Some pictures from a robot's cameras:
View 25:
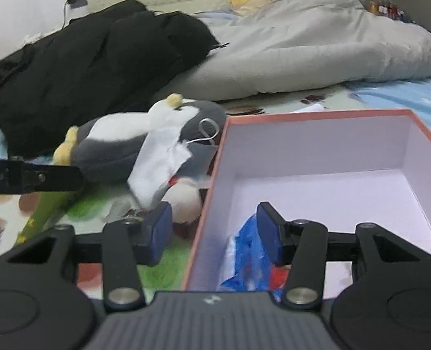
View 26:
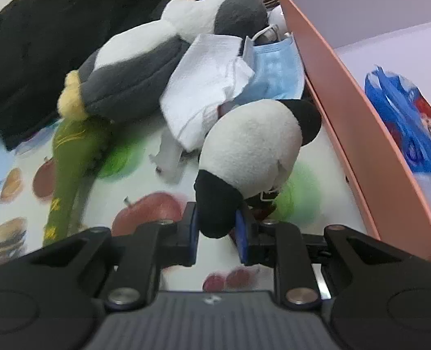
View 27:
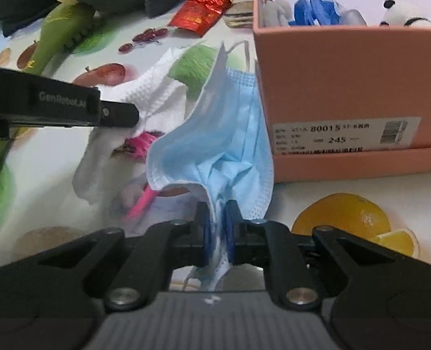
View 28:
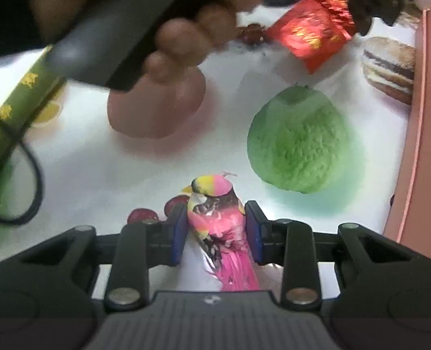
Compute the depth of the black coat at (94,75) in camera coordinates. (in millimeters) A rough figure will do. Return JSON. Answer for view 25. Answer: {"answer_mm": 650}
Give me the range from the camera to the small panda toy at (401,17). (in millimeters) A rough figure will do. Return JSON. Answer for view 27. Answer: {"answer_mm": 217}
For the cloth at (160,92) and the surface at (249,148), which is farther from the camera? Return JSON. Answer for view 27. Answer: {"answer": "cloth at (160,92)"}
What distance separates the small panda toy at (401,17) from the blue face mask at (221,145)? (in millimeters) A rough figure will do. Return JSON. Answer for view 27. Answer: {"answer_mm": 222}
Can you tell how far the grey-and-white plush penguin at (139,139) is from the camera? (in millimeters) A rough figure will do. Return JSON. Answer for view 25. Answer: {"answer_mm": 512}
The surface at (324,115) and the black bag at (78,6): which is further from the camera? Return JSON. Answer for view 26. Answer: {"answer": "black bag at (78,6)"}
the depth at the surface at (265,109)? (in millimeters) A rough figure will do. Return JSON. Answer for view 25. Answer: {"answer_mm": 713}
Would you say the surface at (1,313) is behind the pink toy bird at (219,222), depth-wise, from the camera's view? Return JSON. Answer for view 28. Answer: {"answer": false}
